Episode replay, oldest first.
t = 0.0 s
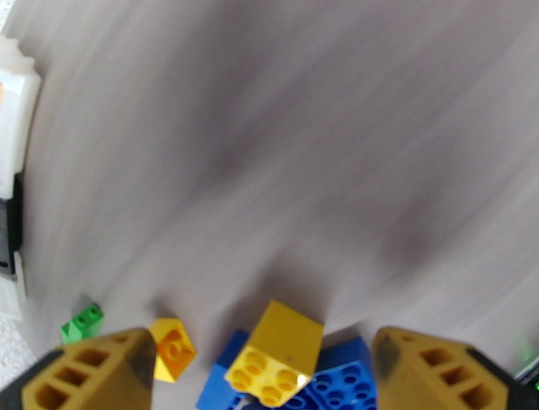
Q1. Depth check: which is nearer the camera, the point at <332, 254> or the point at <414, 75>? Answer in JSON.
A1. {"value": "point at <414, 75>"}

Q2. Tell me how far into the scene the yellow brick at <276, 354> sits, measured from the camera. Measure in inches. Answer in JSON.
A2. {"value_in": 4.1}

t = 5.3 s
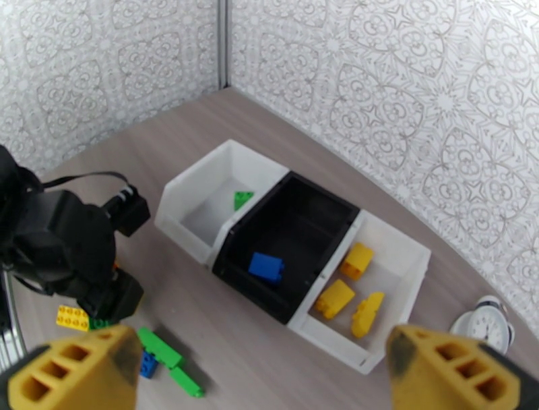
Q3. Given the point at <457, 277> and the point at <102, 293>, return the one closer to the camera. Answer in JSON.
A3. {"value": "point at <102, 293>"}

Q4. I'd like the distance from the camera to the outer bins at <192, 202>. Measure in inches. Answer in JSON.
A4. {"value_in": 17.6}

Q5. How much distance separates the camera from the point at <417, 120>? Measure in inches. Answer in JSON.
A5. {"value_in": 16.7}

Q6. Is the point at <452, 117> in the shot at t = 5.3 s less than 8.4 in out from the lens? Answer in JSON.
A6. {"value": false}

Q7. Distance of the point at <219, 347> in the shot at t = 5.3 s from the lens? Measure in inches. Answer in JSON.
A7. {"value_in": 12.6}

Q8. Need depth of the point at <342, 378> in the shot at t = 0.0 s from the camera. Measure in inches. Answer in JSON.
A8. {"value_in": 4.5}

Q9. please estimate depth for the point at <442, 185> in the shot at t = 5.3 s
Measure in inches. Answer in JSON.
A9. {"value_in": 17.3}

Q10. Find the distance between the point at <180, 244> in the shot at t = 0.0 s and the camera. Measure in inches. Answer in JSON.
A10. {"value_in": 5.8}

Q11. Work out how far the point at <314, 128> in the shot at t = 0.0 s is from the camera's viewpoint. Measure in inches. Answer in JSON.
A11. {"value_in": 4.4}

